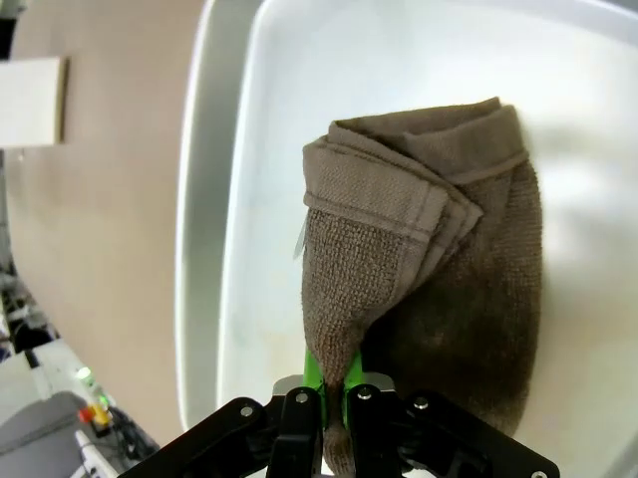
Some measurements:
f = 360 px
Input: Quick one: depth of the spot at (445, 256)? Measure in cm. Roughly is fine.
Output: 11 cm
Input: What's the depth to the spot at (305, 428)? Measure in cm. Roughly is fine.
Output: 8 cm
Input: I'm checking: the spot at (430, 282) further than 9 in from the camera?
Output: no
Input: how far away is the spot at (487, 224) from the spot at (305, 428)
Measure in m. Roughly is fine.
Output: 0.08 m
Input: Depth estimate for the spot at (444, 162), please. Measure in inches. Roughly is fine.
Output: 4 in
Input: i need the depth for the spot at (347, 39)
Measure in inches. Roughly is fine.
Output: 5 in
